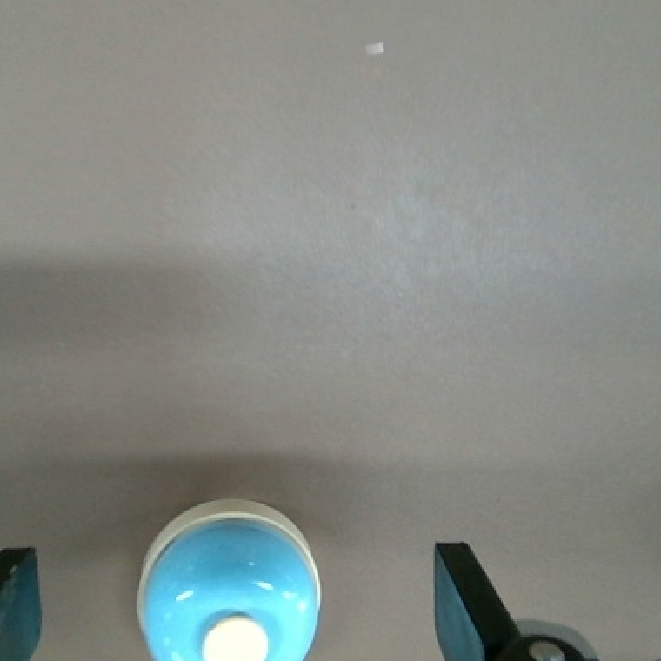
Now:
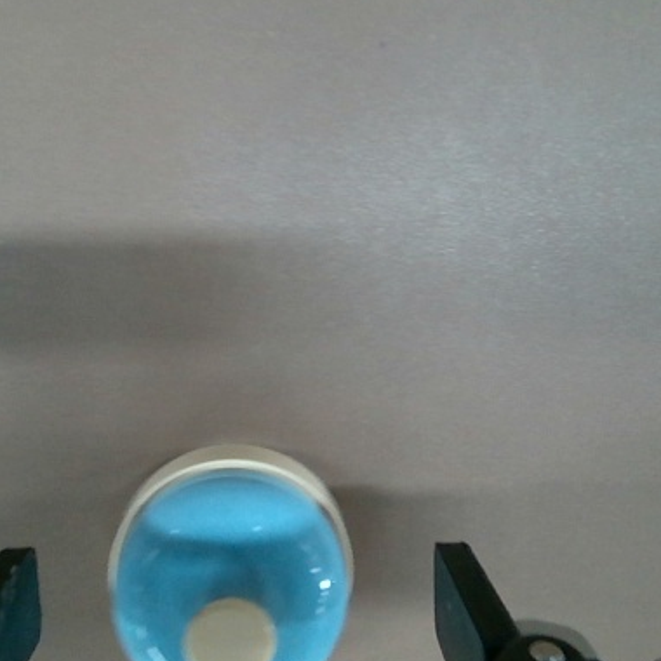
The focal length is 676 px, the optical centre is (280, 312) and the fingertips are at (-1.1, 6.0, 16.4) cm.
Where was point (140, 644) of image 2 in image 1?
[165, 650]
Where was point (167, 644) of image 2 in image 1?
[185, 649]
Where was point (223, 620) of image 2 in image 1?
[229, 628]
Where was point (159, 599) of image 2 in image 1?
[180, 615]
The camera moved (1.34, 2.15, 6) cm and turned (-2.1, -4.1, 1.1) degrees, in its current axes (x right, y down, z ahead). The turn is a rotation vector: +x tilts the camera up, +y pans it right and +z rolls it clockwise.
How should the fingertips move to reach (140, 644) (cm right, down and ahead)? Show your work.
In image 1: (165, 650)
Lens distortion: small
Without the rotation = (165, 650) rotated by (2.1, 4.1, -1.1) degrees = (222, 618)
Disparity in x = 222 − 140 = 82 px
Pixels from centre = 222 − 280 = -58 px
Depth = (focal length × move right − pixels from centre × move ahead) / disparity = (676 × 1.34 − (-58) × 6) / 82 = (905.84 − (-348)) / 82 = 1253.84 / 82 = 15.3 cm
Right of the camera = (x − centre x) × depth / focal length = (140 − 280) × 15.3 / 676 = -3.2 cm
Down from the camera = (y − centre y) × depth / focal length = (644 − 312) × 15.3 / 676 = 7.5 cm
From the fingertips = (right, down, depth) − fingertips = (-3.2, 7.5, 15.3) − (-1.1, 6.0, 16.4) = (-2.1, 1.5, -1.1) cm
Between the fingers? maybe
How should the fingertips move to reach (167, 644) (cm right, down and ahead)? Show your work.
In image 1: (185, 649)
Lens distortion: small
Without the rotation = (185, 649) rotated by (2.1, 4.1, -1.1) degrees = (241, 618)
Disparity in x = 241 − 167 = 74 px
Pixels from centre = 241 − 280 = -39 px
Depth = (focal length × move right − pixels from centre × move ahead) / disparity = (676 × 1.34 − (-39) × 6) / 74 = (905.84 − (-234)) / 74 = 1139.84 / 74 = 15.4 cm
Right of the camera = (x − centre x) × depth / focal length = (167 − 280) × 15.4 / 676 = -2.6 cm
Down from the camera = (y − centre y) × depth / focal length = (644 − 312) × 15.4 / 676 = 7.6 cm
From the fingertips = (right, down, depth) − fingertips = (-2.6, 7.6, 15.4) − (-1.1, 6.0, 16.4) = (-1.5, 1.6, -1.0) cm
Between the fingers? maybe
